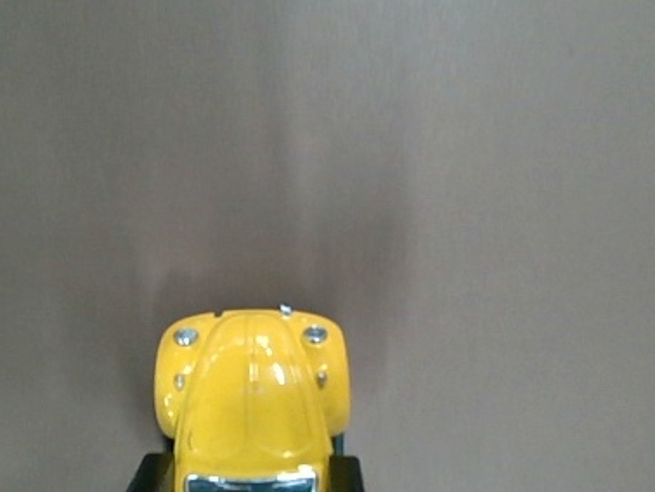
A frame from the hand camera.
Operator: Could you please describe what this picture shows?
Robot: A shiny yellow toy car with silver headlights is partly visible at the bottom edge, between two black gripper fingers, against a plain grey surface.
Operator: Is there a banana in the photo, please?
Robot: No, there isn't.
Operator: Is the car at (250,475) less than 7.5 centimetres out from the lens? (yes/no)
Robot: No.
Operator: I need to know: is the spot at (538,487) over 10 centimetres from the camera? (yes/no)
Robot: Yes.
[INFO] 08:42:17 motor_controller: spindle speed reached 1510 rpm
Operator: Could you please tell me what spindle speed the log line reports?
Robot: 1510 rpm
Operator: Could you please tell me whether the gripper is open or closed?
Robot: Partly open, around the yellow object.
